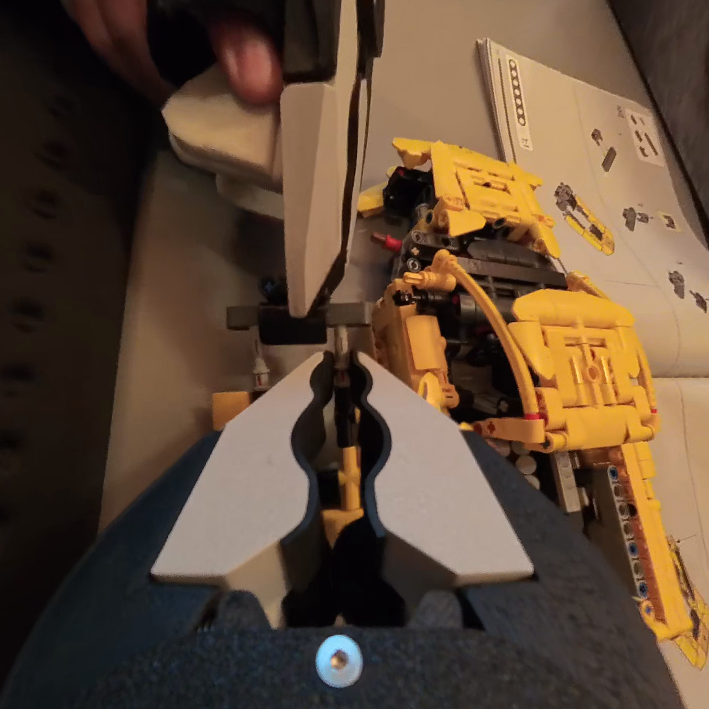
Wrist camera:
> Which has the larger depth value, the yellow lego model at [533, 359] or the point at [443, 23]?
the point at [443, 23]
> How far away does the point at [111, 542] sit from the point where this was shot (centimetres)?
6.5 cm
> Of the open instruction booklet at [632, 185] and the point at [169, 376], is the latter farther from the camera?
no
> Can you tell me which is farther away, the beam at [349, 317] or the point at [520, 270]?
the point at [520, 270]
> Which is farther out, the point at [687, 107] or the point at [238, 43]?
the point at [687, 107]
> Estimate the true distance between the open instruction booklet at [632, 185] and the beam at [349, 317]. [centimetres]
32.2 cm
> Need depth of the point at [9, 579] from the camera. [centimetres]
10.1 cm
